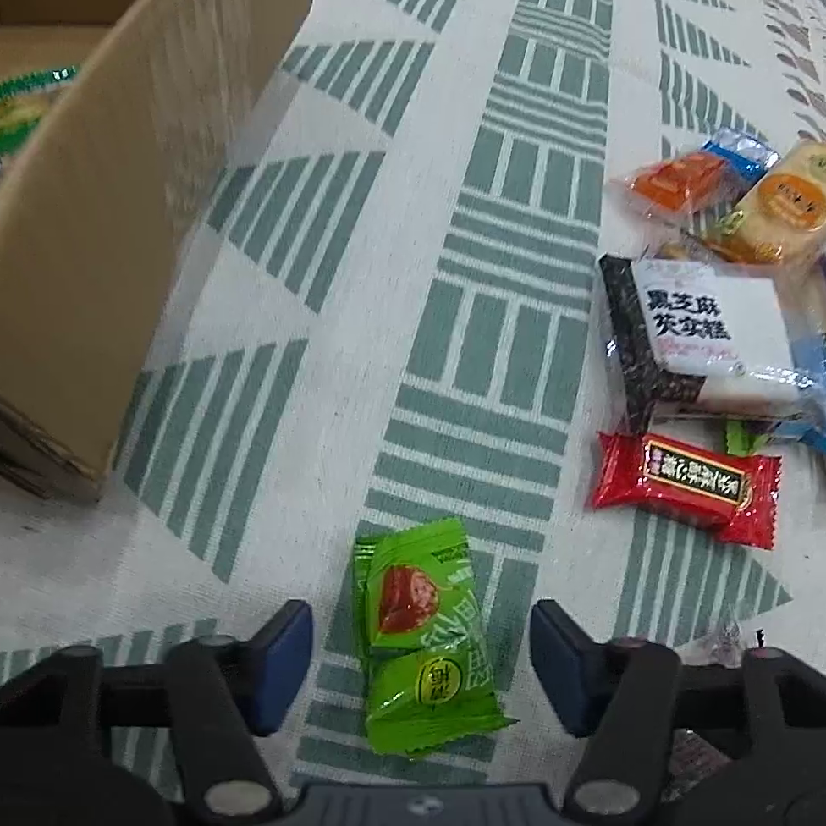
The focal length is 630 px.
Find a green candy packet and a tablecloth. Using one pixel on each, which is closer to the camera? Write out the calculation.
Green candy packet: at (421, 644), depth ≈ 13.7 cm
Tablecloth: at (514, 153), depth ≈ 21.8 cm
Compare the depths: 13.7 < 21.8
Answer: green candy packet
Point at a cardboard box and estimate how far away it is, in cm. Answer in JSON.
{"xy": [91, 255], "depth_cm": 10.0}
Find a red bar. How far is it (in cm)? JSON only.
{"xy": [684, 487], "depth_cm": 17.6}
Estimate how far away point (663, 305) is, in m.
0.175
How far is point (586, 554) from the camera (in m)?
0.178
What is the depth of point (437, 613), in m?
0.140
